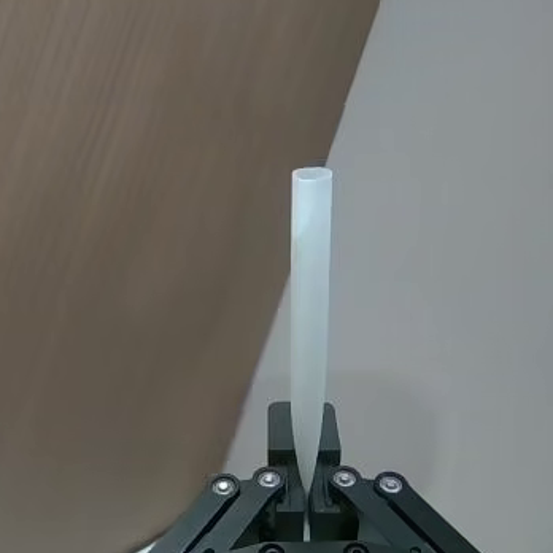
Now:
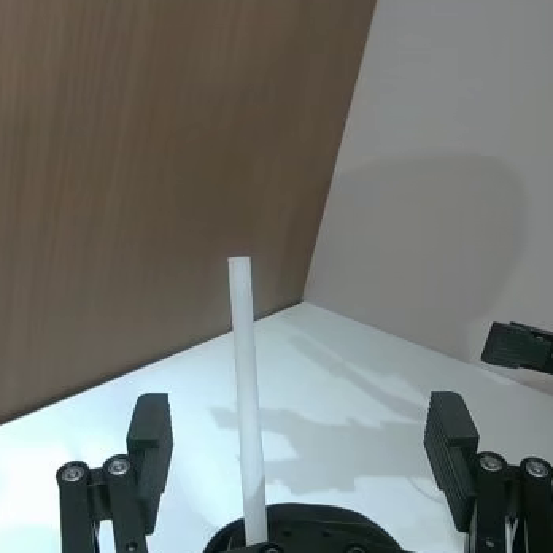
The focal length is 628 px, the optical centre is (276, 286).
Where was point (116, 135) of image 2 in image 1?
[30, 380]
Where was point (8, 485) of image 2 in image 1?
out of view
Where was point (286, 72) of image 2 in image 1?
[215, 295]
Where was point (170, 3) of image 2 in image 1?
[105, 249]
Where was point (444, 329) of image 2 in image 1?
hidden
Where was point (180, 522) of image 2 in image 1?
out of view
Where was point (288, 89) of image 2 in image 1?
[215, 310]
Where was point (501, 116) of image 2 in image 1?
[418, 343]
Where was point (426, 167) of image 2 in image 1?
[346, 384]
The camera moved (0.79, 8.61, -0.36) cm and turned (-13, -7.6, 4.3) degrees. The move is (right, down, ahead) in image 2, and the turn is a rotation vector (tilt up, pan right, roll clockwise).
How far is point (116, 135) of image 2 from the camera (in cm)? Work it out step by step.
In image 1: (30, 380)
Lens distortion: small
Corrected for the turn = (30, 380) rotated by (13, 7.6, -4.3) degrees = (126, 250)
Parallax in y = 250 - 135 = 115 px
Pixels from centre = 250 - 286 = -36 px
Depth = (focal length × move down - pixels from centre × move ahead) / parallax = (628 × 8.61 - (-36) × (-0.36)) / 115 = (5407.08 - 12.96) / 115 = 5394.12 / 115 = 46.9 cm
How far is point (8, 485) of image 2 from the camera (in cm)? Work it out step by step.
In image 1: out of view, so can't triangulate
Depth by eye ≈ 38.9 cm
